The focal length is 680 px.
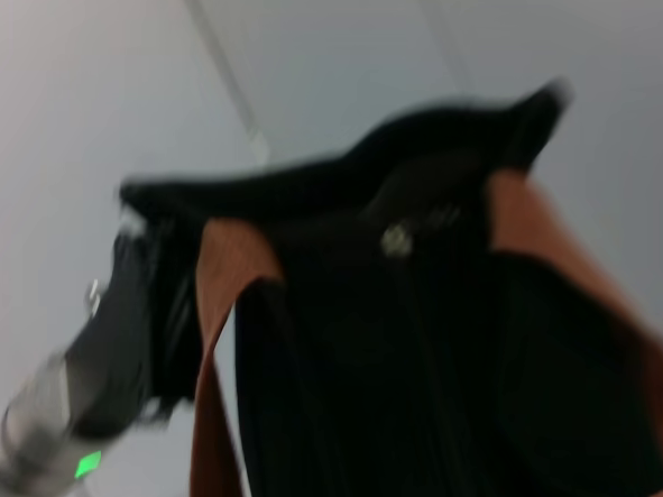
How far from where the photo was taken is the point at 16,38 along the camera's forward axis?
0.826 metres

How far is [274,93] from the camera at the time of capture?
0.894 m

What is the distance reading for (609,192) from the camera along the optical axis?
0.553m

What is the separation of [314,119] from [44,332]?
40.7 cm

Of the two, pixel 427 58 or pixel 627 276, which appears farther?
pixel 427 58

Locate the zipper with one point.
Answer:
(424, 353)

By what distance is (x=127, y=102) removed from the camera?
0.871m

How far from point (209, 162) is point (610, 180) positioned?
52.8cm

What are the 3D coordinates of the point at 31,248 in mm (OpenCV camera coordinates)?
(-348, 0, 803)

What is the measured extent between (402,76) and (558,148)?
0.624 ft

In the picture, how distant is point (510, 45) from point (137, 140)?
49.4 cm

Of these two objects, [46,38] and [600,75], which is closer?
[600,75]

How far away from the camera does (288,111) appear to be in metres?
0.880

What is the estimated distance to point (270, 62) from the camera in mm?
872

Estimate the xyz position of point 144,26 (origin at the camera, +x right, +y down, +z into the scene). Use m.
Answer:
(-0.243, -0.288, 0.895)

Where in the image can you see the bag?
(447, 376)

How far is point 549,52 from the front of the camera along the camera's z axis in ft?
1.804

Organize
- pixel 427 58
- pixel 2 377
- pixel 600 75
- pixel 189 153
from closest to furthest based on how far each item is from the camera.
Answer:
pixel 600 75
pixel 427 58
pixel 2 377
pixel 189 153

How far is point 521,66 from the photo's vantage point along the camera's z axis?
57.6cm
